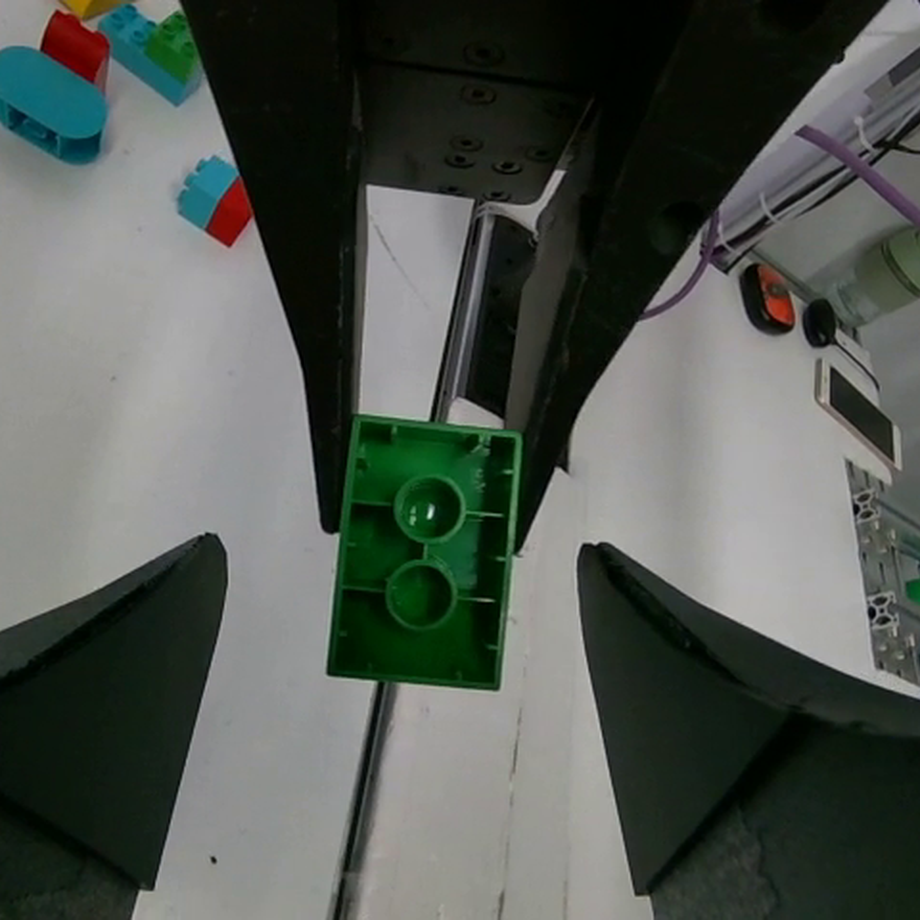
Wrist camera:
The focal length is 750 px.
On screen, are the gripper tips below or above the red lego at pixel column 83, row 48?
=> below
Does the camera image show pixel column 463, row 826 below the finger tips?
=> yes
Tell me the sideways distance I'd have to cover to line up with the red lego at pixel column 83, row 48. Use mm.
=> left: 194 millimeters
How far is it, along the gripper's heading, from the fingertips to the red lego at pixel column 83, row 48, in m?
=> approximately 0.36 meters
